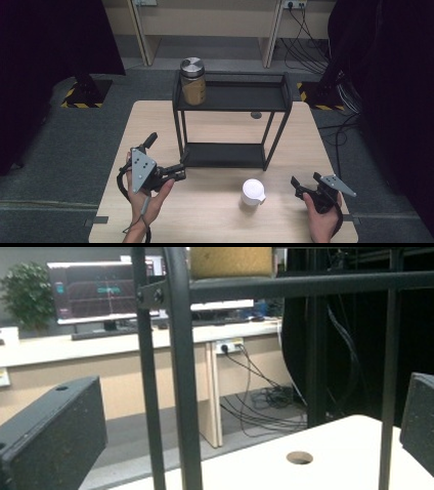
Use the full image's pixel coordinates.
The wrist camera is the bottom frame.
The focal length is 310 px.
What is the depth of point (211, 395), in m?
1.552
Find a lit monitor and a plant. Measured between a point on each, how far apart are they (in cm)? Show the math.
Lit monitor: at (100, 290), depth ≈ 158.2 cm
Plant: at (29, 293), depth ≈ 289.5 cm
Offset in the image plane ≈ 125.0 cm
Depth offset = 289.5 − 158.2 = 131.3 cm
Total distance = √(offset in the image plane² + depth offset²) = √(125.0² + 131.3²) = 181.3 cm
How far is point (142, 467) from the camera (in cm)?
156.3
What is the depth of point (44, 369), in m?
1.235
